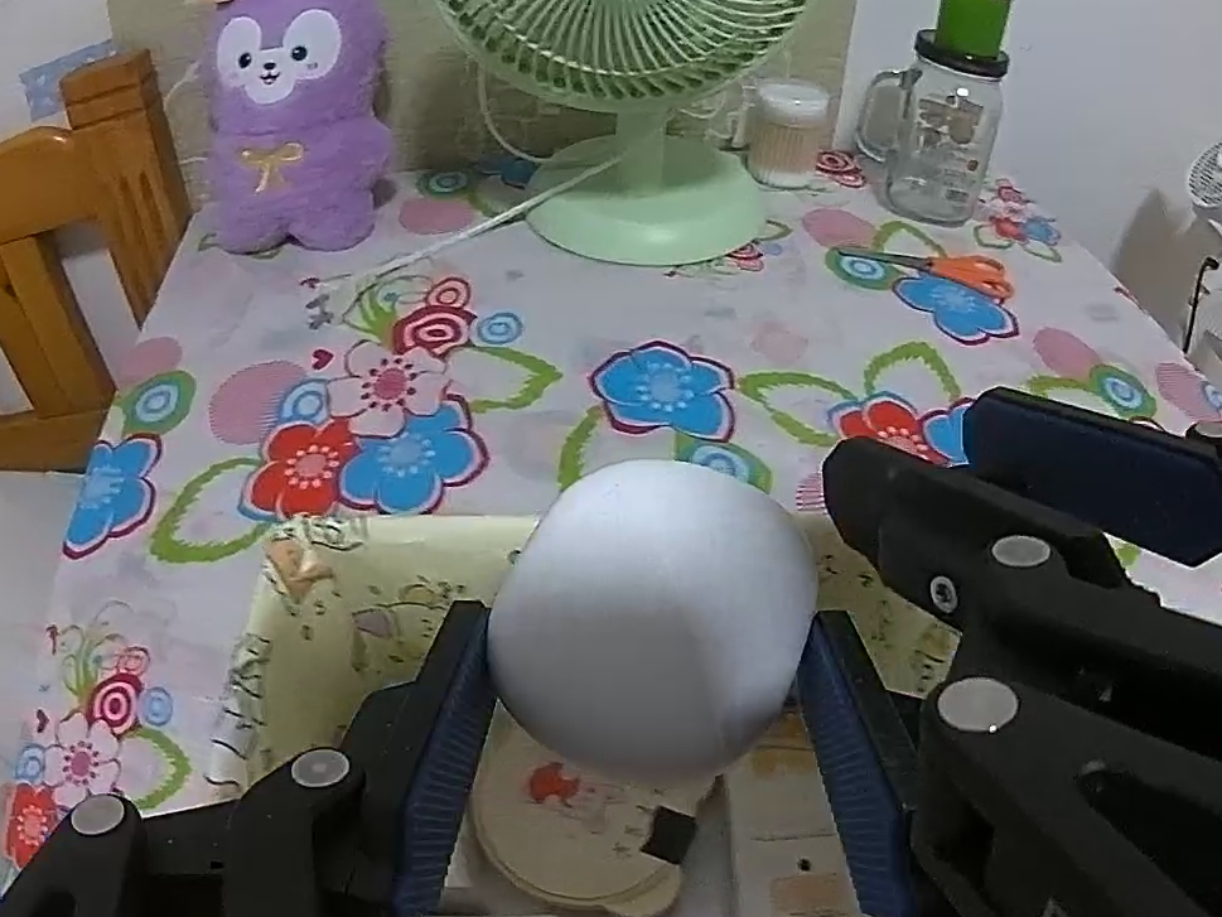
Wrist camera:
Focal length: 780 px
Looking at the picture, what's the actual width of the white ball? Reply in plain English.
It's about 44 mm across.
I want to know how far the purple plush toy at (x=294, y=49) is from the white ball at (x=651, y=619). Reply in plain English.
Best guess: 473 mm.
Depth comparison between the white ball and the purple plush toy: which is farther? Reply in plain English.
Looks like the purple plush toy.
